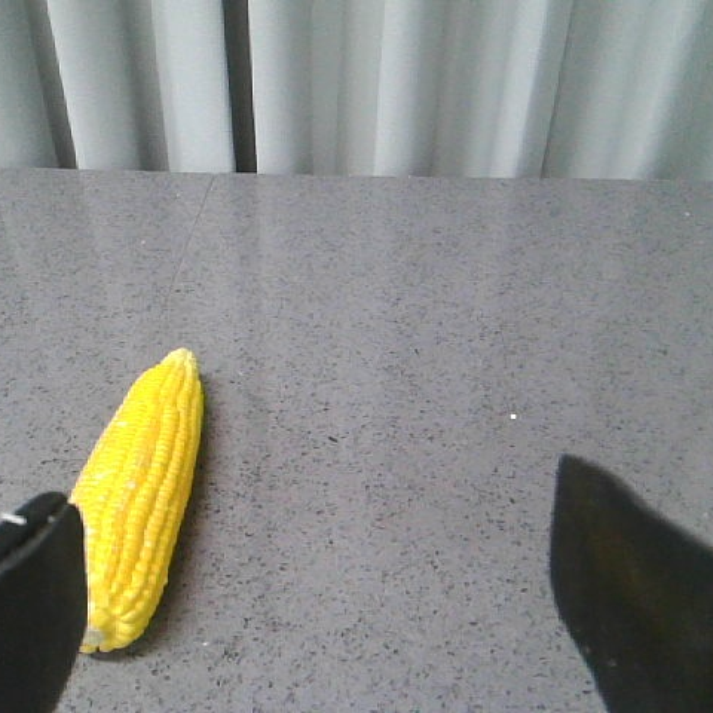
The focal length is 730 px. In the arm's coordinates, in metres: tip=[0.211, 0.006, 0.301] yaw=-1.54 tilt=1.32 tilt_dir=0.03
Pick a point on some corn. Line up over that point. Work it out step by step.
Corn: pixel (132, 486)
Where the gripper would land: below the image
Offset right in the image ≈ -0.087 m
Offset up in the image ≈ 0.149 m
Image right, in the arm's axes = (cos(yaw), sin(yaw)) = (cos(-1.54), sin(-1.54)) = (0.031, -1.000)
Image up, in the arm's axes = (-sin(yaw), cos(yaw)) = (1.000, 0.031)
Move = offset right × image right + offset up × image up = -0.087 × (0.031, -1.000) + 0.149 × (1.000, 0.031) = (0.146, 0.092) m
Target = tip + move = (0.211, 0.006) + (0.146, 0.092) = (0.357, 0.098) m
Distance to move = √(0.146² + 0.092²) = 0.173 m
Lined up before the move (within 0.02 m)? 0.173 ≥ 0.02, so no
